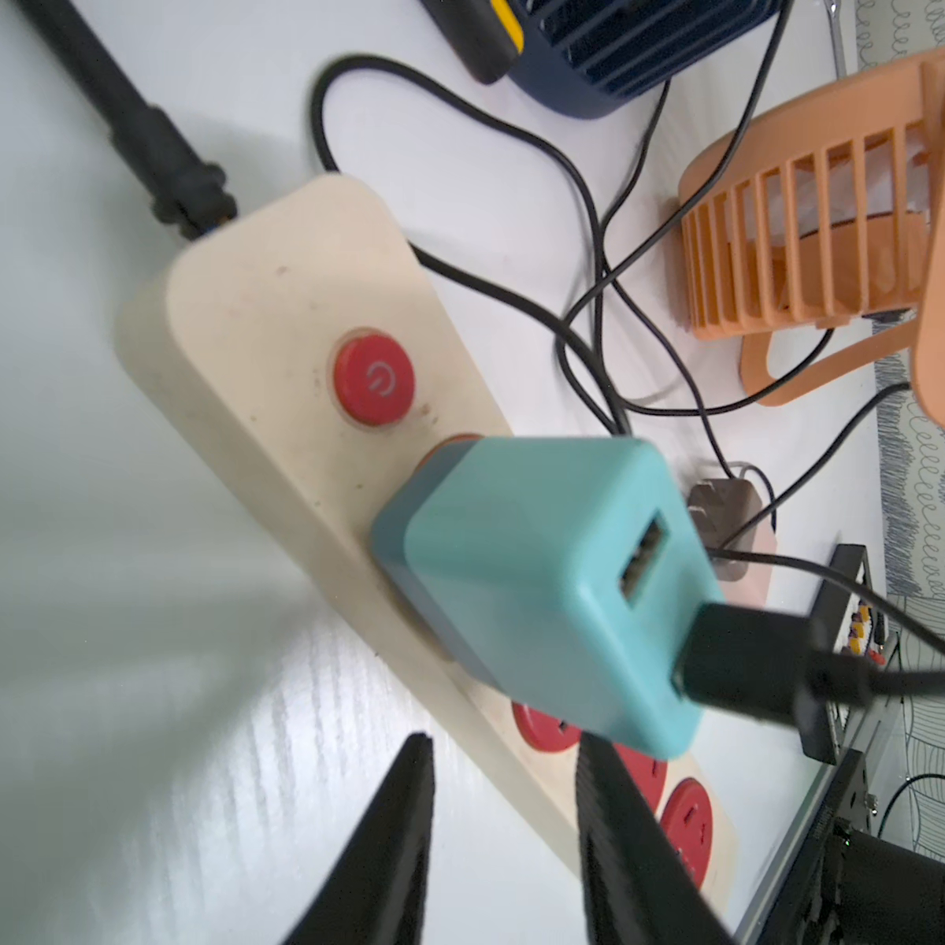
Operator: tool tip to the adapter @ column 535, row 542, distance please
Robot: 5.2 centimetres.
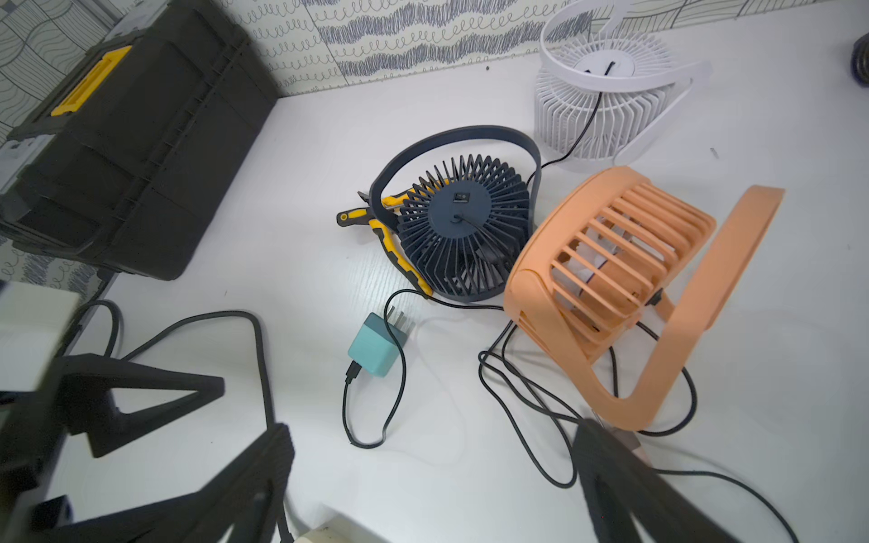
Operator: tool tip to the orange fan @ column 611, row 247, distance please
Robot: 14.3 centimetres.
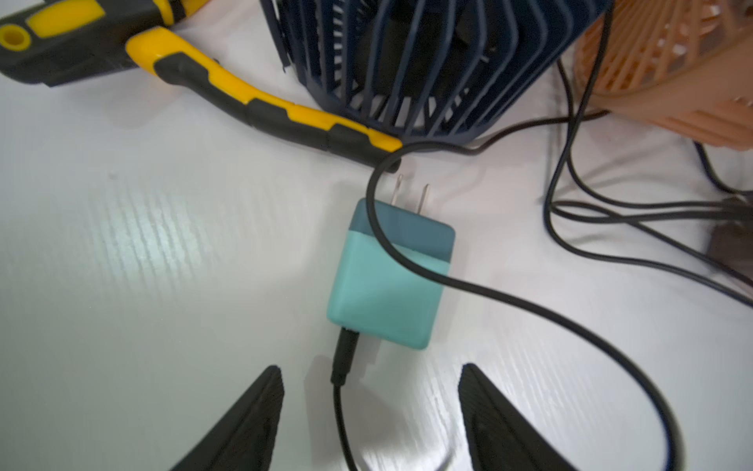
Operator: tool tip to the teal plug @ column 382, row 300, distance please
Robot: 2.8 centimetres.
